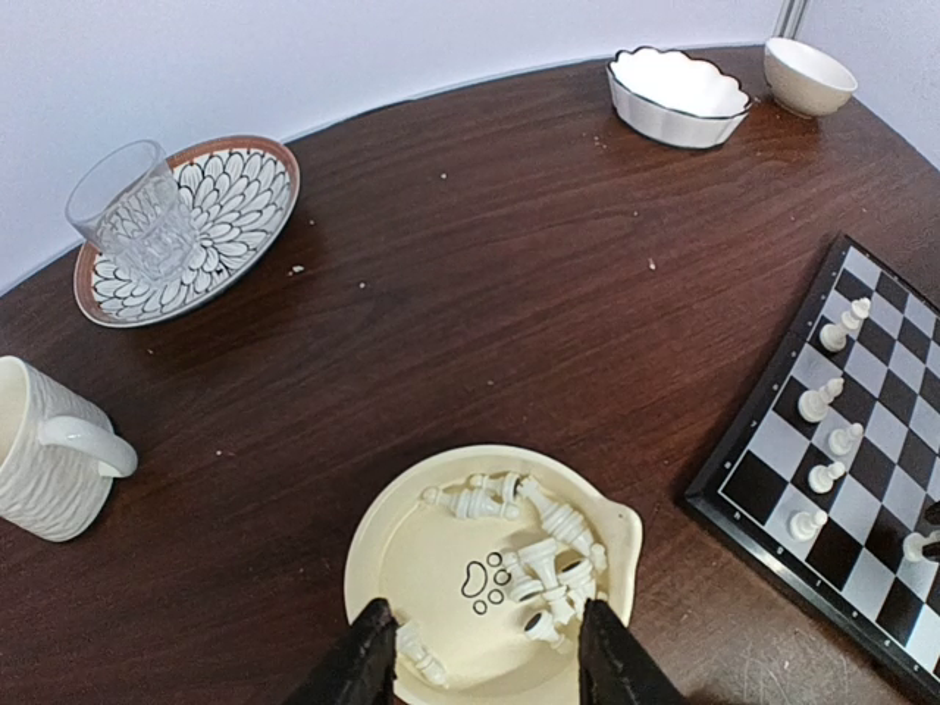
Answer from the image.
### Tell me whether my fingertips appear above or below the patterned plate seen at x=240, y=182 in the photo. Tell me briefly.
In the photo, the fingertips are below the patterned plate seen at x=240, y=182.

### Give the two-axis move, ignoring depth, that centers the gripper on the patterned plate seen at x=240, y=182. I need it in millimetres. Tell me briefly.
Just 215 mm left and 78 mm up.

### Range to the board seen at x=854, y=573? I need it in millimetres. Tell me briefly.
Roughly 203 mm from the viewpoint.

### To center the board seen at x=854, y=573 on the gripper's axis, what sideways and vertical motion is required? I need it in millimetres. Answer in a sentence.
Go 201 mm right and 100 mm down.

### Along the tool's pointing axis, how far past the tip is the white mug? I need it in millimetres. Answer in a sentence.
I'd say 106 mm.

